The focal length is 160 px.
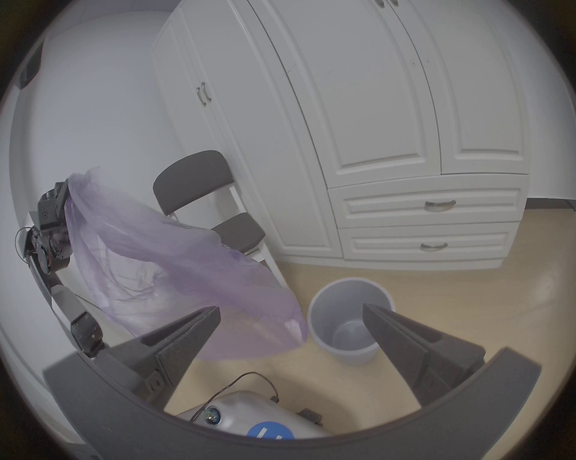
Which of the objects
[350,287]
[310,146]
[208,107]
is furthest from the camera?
[208,107]

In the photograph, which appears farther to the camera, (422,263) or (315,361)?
(422,263)

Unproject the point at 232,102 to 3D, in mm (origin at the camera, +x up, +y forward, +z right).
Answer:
(533, 510, -232)

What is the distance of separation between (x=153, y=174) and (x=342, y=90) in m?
1.034

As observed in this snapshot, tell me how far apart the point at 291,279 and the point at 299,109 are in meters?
0.807

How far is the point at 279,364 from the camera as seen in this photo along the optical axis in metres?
0.480

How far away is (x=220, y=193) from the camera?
2.923 ft

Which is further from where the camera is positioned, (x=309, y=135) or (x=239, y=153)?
(x=239, y=153)

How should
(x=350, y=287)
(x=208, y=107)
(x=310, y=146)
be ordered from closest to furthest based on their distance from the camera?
(x=350, y=287), (x=310, y=146), (x=208, y=107)

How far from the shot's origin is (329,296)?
0.461 m

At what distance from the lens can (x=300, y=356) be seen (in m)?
0.488

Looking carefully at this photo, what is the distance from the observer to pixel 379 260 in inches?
25.79

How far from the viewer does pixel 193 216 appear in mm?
947

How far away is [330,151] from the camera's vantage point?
48.4cm

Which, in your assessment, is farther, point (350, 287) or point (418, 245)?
point (418, 245)

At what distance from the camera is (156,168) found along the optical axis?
2.372 feet

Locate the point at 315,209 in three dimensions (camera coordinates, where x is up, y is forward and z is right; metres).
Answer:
(0.091, 0.654, 0.118)

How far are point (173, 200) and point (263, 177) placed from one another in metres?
0.446

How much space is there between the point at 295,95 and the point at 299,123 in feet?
0.316

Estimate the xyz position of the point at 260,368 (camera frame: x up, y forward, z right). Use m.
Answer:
(-0.544, 0.483, -0.107)

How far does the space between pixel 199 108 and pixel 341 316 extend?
3.689 feet

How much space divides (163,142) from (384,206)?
4.052ft

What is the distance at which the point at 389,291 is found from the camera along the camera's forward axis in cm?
57.3
